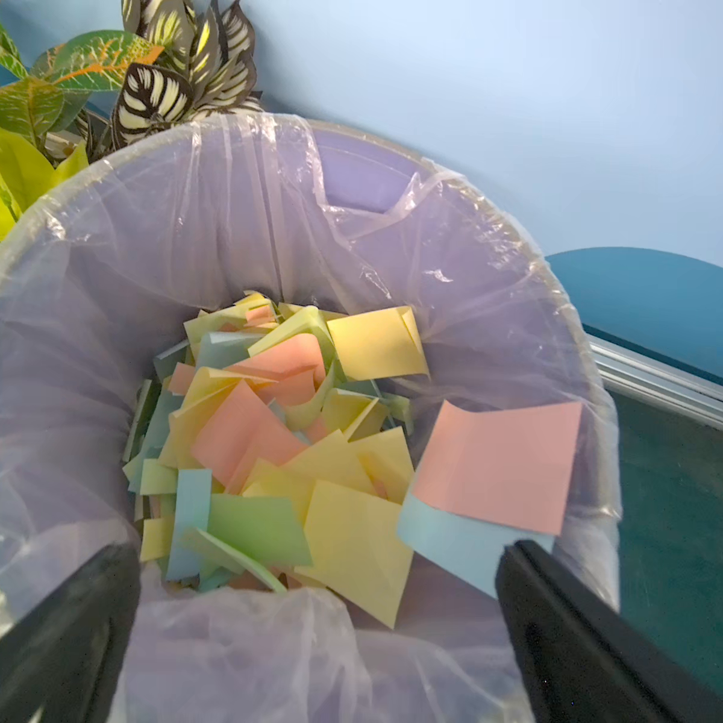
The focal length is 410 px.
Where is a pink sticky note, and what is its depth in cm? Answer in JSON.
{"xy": [493, 473], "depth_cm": 17.9}
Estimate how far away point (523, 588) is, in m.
0.086
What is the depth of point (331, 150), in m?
0.214
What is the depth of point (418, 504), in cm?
19.3
